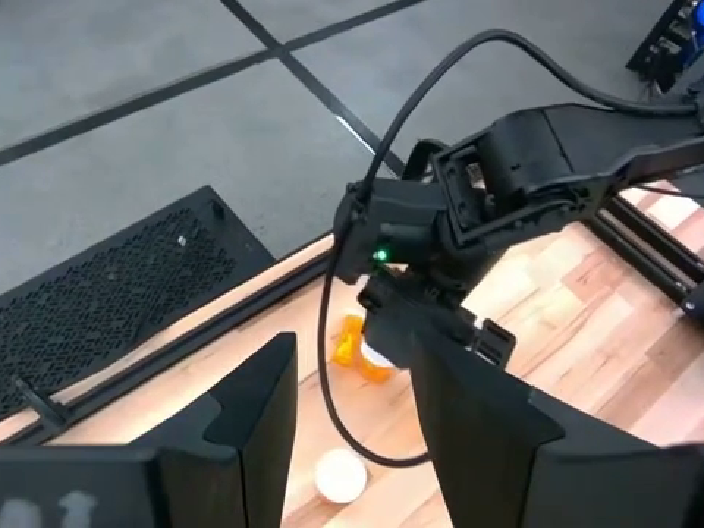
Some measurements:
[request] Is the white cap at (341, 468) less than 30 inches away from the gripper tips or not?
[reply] yes
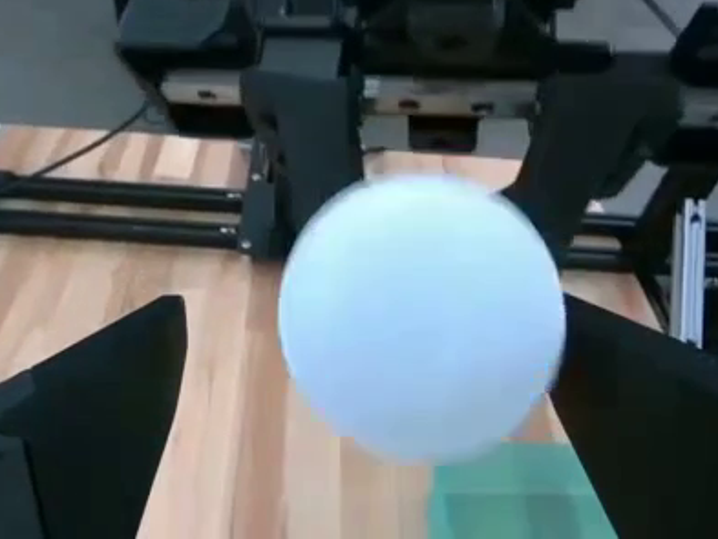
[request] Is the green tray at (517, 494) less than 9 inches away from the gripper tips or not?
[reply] no
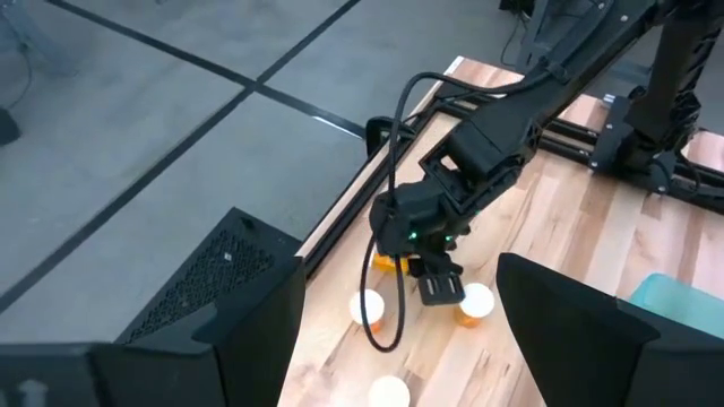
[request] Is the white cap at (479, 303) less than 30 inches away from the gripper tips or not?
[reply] yes
